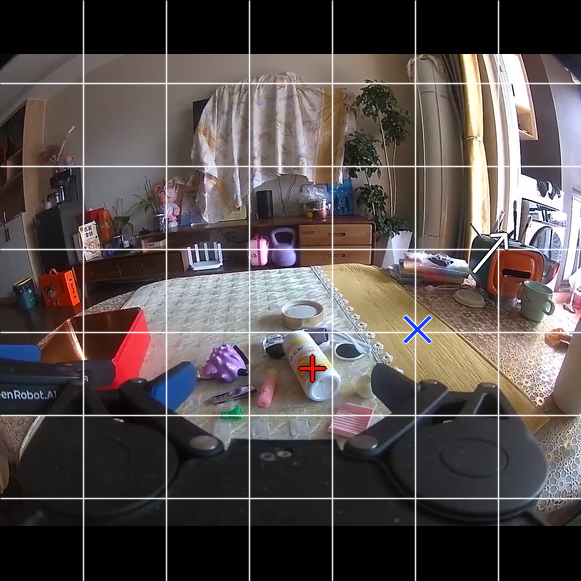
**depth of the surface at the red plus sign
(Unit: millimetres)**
roughly 305 millimeters

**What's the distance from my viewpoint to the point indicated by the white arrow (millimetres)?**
roughly 531 millimeters

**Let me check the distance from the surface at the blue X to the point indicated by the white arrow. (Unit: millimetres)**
roughly 432 millimeters

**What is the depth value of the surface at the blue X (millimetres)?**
roughly 444 millimeters

